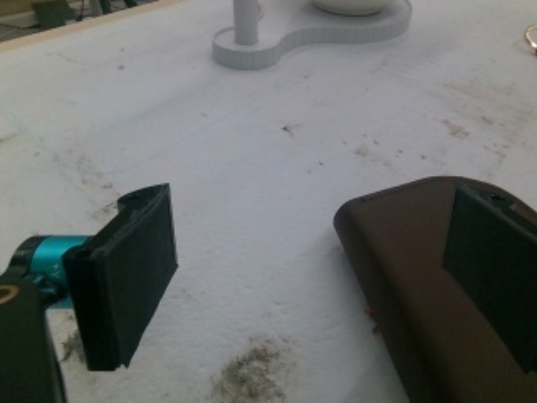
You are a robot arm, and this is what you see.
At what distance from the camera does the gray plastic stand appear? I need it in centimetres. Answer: Estimated at 33.9 cm.
